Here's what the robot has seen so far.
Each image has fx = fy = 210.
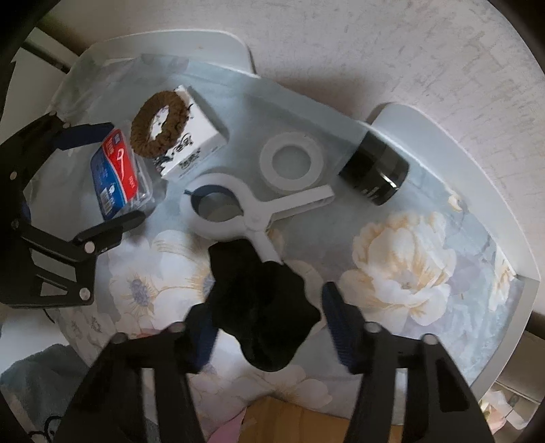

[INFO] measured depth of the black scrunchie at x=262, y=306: 9.3 centimetres
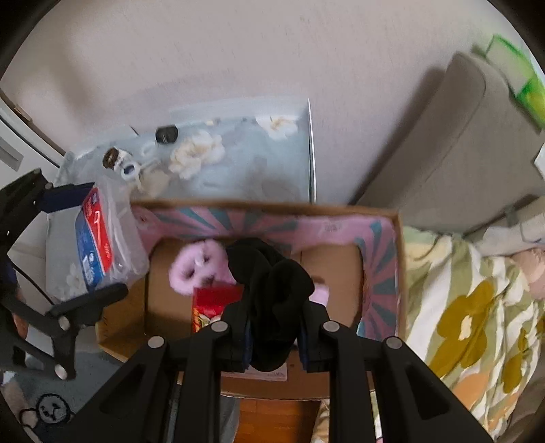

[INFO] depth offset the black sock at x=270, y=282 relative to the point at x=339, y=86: -15.6 centimetres
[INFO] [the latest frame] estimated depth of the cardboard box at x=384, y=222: 18.9 centimetres
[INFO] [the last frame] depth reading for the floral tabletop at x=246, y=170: 29.3 centimetres
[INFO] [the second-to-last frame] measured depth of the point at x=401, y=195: 11.0 centimetres
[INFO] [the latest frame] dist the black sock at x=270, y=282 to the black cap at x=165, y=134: 33.5 centimetres
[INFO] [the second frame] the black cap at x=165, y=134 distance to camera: 30.1 centimetres
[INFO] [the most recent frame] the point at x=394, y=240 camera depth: 17.7 centimetres
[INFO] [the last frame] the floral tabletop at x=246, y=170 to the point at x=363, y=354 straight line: 27.5 centimetres
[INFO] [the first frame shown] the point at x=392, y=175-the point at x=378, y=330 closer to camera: the point at x=378, y=330
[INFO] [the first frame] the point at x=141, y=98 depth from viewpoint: 13.2 centimetres
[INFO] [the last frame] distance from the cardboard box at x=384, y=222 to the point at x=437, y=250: 33.8 centimetres
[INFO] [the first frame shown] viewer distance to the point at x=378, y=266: 11.2 centimetres
